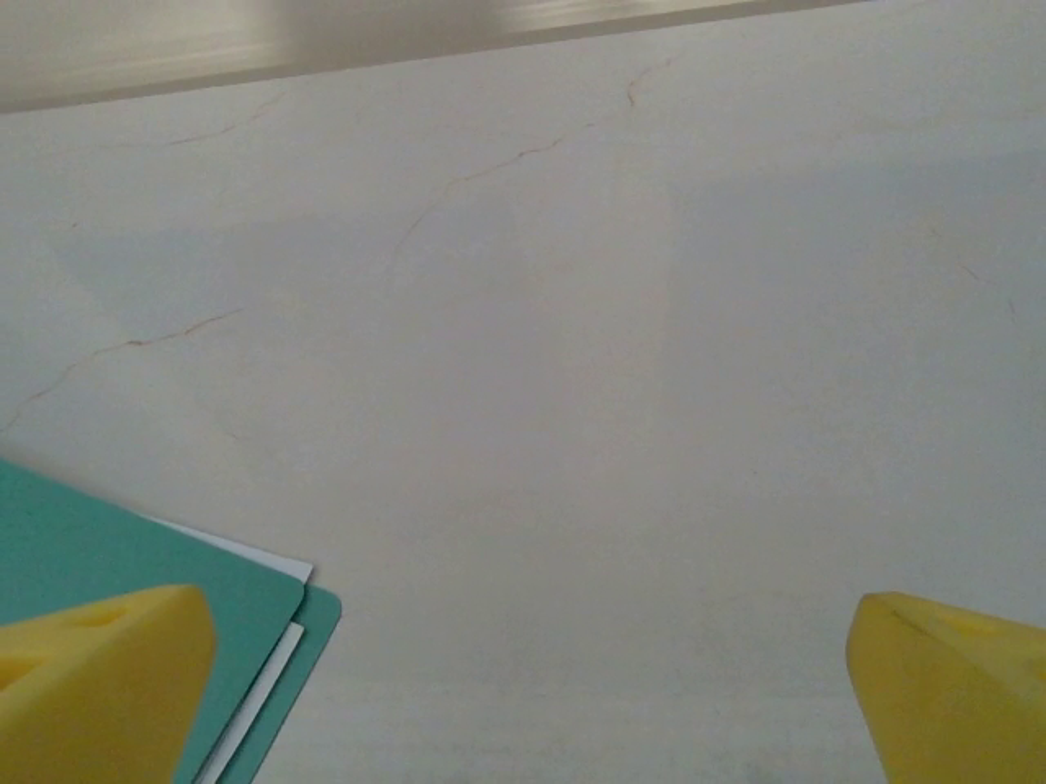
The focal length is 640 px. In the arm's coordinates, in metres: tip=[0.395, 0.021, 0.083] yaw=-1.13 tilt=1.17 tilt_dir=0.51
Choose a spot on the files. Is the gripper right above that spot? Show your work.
Files: at (249, 554)
Going straight down, the gripper lands at: (571, 732)
Gap right in the picture ~ -0.095 m
Gap up in the picture ~ 0.050 m
Picture right, in the arm's axes = (cos(yaw), sin(yaw)) = (cos(-1.13), sin(-1.13)) = (0.427, -0.904)
Picture up, in the arm's axes = (-sin(yaw), cos(yaw)) = (0.904, 0.427)
Move = gap right * picture right + gap up * picture up = -0.095 * (0.427, -0.904) + 0.050 * (0.904, 0.427) = (0.005, 0.107) m
Target = tip + move = (0.395, 0.021) + (0.005, 0.107) = (0.400, 0.128) m
Length of the move = sqrt(0.005**2 + 0.107**2) = 0.107 m
Lined up (within 0.02 m)? 0.107 >= 0.02, so no
